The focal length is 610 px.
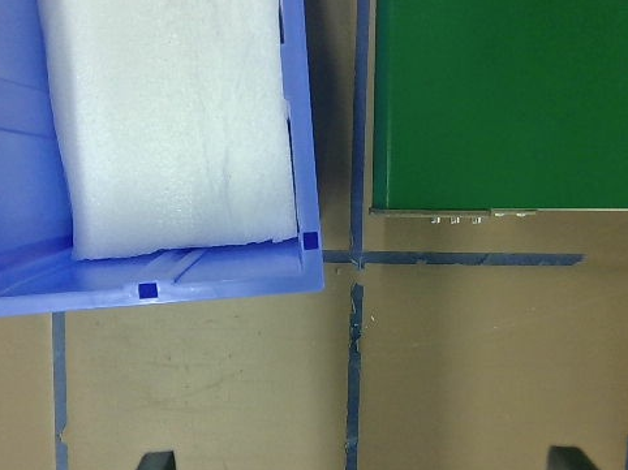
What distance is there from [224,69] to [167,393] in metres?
0.265

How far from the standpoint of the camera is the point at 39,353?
0.495 metres

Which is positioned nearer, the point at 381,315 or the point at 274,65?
the point at 274,65

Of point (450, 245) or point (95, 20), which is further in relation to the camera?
point (450, 245)

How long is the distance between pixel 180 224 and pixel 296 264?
112 millimetres

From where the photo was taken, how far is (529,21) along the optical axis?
0.404 m

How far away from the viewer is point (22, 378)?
49.8 cm

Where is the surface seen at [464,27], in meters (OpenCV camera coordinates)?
(0.099, -0.136, 0.402)

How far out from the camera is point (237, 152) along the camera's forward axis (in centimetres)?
43.5

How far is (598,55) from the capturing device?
40.8 centimetres

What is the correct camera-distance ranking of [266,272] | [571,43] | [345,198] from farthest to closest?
[345,198]
[571,43]
[266,272]

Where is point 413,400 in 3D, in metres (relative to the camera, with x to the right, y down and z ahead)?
(0.084, 0.139, 0.507)

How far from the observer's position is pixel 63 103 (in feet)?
1.416

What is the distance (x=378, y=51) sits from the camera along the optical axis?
1.331ft

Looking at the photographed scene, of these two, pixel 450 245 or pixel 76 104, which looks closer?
pixel 76 104

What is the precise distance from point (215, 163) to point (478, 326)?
0.251 m

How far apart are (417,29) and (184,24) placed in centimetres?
16.1

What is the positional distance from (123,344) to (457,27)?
0.350 metres

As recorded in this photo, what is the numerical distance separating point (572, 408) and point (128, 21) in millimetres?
466

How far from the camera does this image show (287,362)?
50.1cm

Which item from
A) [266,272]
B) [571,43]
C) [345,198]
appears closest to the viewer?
[266,272]

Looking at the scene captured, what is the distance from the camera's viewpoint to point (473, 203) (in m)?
0.414

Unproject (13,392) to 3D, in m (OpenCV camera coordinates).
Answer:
(-0.247, 0.130, 0.499)
